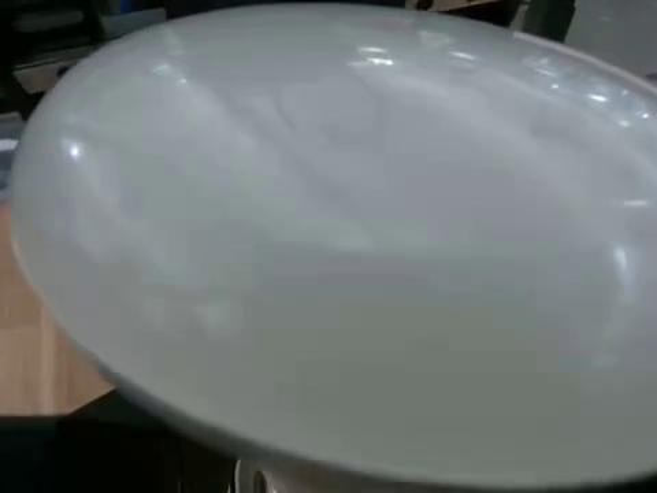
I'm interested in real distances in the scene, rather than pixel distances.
Input: how far between point (x=84, y=39) and point (x=37, y=51)
Output: 14 millimeters
Input: I need to know which is nearer the camera, point (x=3, y=273) or point (x=77, y=48).
Output: Point (x=77, y=48)
Input: i need the depth for point (x=47, y=395)
Output: 223 millimeters
Input: Which sits in front relative to the camera, point (x=565, y=37) or point (x=84, y=39)?
Output: Point (x=84, y=39)
Input: Quick one: depth of point (x=69, y=32)?
Output: 131 millimeters
